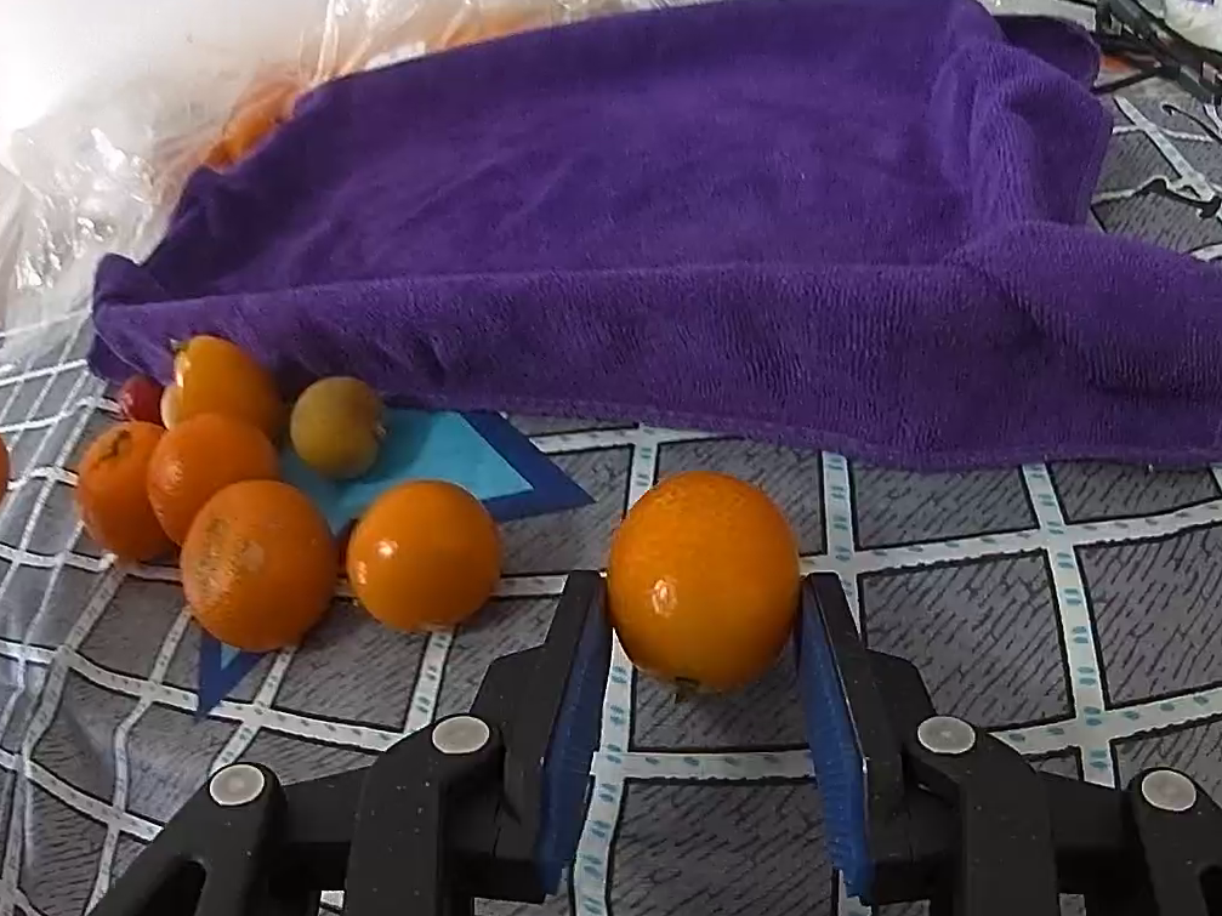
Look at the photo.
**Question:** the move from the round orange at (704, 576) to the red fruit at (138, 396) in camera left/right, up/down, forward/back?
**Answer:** 205 mm left; 27 mm up; 110 mm forward.

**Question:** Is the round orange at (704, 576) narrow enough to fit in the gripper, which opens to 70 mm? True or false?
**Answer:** True.

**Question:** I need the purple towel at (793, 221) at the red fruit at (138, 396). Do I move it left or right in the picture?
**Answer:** Left.

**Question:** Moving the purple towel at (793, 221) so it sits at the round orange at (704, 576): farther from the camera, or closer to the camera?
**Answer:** Closer.

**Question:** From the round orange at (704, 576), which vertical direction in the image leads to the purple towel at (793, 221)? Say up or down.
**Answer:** Up.

